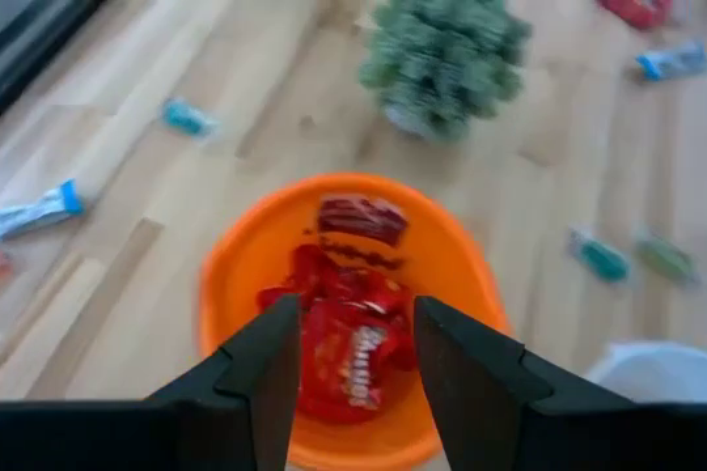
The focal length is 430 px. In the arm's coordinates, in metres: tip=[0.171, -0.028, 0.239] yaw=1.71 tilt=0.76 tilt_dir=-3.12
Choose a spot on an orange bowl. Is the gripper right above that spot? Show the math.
Orange bowl: pixel (390, 442)
Where the gripper would land: (302, 386)
Gap right in the image ≈ 0.041 m
Gap up in the image ≈ -0.037 m
Image right, in the arm's axes = (cos(yaw), sin(yaw)) = (cos(1.71), sin(1.71)) = (-0.139, 0.990)
Image up, in the arm's axes = (-sin(yaw), cos(yaw)) = (-0.990, -0.139)
Move = gap right * image right + gap up * image up = 0.041 * (-0.139, 0.990) + (-0.037) * (-0.990, -0.139) = (0.031, 0.046) m
New position = tip + move = (0.171, -0.028) + (0.031, 0.046) = (0.202, 0.018) m
Distance to move = sqrt(0.031^2 + 0.046^2) = 0.055 m
Lined up (within 0.02 m)? 0.055 >= 0.02, so no
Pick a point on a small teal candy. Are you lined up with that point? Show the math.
Small teal candy: pixel (600, 257)
Where the gripper would land: (302, 386)
Gap right in the image ≈ 0.276 m
Gap up in the image ≈ 0.113 m
Image right, in the arm's axes = (cos(yaw), sin(yaw)) = (cos(1.71), sin(1.71)) = (-0.139, 0.990)
Image up, in the arm's axes = (-sin(yaw), cos(yaw)) = (-0.990, -0.139)
Move = gap right * image right + gap up * image up = 0.276 * (-0.139, 0.990) + 0.113 * (-0.990, -0.139) = (-0.150, 0.258) m
New position = tip + move = (0.171, -0.028) + (-0.150, 0.258) = (0.021, 0.230) m
Distance to move = sqrt((-0.150)^2 + 0.258^2) = 0.298 m
Lined up (within 0.02 m)? 0.298 >= 0.02, so no
